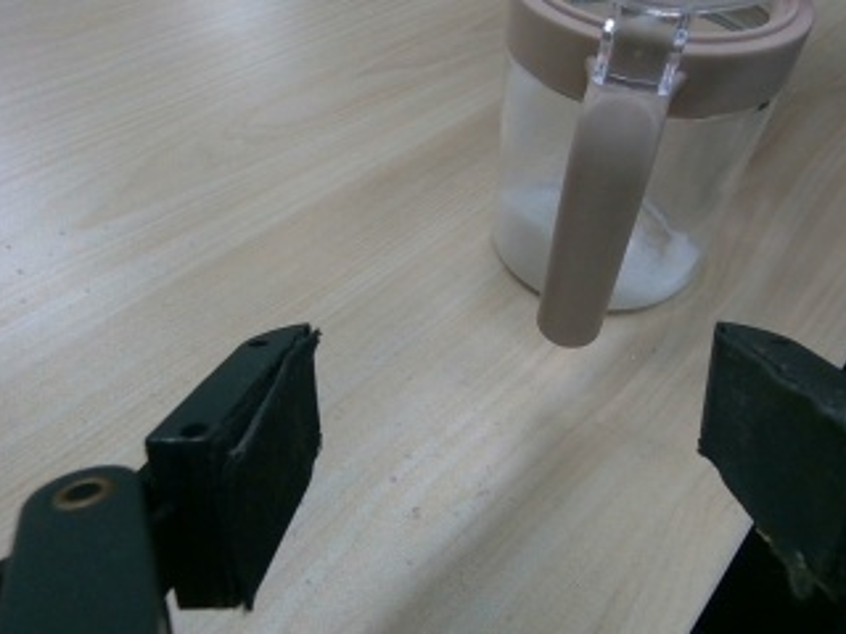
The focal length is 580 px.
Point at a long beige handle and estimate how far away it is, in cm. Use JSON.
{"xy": [614, 149], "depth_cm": 12.1}
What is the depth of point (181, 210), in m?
0.224
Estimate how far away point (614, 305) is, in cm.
19.2
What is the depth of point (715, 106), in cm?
13.7
